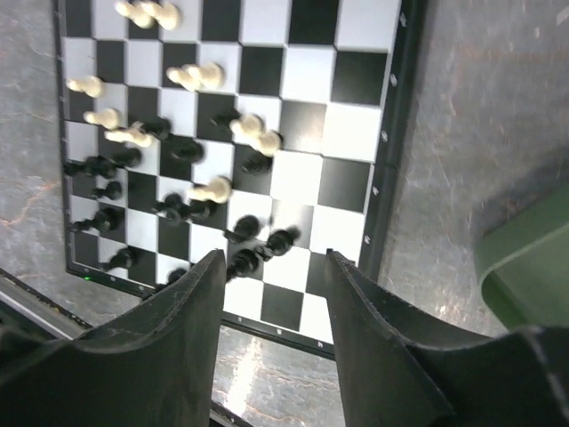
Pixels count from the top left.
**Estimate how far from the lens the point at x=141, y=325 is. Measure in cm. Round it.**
Estimated at 8 cm.

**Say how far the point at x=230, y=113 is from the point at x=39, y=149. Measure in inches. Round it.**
About 9 in, straight-line.

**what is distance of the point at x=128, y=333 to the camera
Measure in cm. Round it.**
Around 7 cm.

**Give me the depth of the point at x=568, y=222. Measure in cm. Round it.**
Depth: 16 cm.

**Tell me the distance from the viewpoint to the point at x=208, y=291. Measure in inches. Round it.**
Its depth is about 5 in.

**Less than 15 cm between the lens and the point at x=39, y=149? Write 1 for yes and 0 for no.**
0

